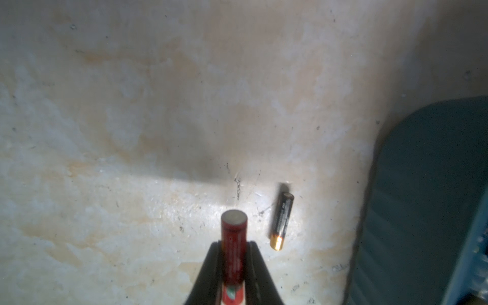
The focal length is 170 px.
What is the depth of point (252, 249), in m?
0.087
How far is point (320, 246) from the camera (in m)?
0.145
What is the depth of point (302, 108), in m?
0.119
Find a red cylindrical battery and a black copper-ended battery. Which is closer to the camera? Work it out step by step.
Red cylindrical battery: at (234, 251), depth: about 8.3 cm
Black copper-ended battery: at (285, 202), depth: about 12.5 cm
Comparison: 8.3 < 12.5
Answer: red cylindrical battery
